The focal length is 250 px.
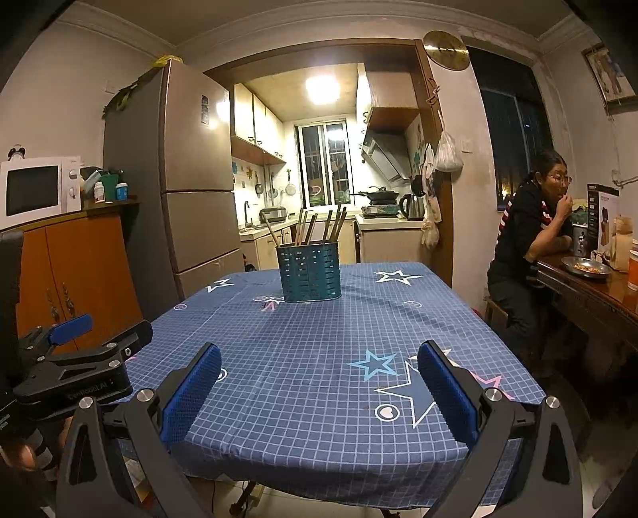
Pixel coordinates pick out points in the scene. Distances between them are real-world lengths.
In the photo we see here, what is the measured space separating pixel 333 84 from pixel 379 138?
0.90 m

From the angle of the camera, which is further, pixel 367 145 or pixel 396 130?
pixel 367 145

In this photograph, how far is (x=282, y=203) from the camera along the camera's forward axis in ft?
11.73

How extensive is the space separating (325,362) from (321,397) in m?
0.08

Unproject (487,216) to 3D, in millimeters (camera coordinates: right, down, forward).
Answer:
(1103, -354, 1291)

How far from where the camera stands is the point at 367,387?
0.29 m

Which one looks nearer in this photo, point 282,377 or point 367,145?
point 282,377

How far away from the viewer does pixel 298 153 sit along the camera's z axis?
3.44 meters

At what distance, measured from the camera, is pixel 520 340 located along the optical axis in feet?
2.51

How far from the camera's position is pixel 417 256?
170.3cm

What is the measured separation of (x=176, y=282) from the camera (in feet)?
3.08

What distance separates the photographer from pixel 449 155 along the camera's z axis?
117.9 cm

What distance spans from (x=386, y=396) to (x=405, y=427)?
56mm

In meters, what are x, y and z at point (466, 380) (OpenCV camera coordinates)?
(0.057, 0.042, 0.075)

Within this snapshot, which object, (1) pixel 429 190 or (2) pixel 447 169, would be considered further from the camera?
(1) pixel 429 190

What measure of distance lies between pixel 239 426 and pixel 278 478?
78 mm

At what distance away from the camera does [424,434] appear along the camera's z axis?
19.5cm

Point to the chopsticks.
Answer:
(325, 226)
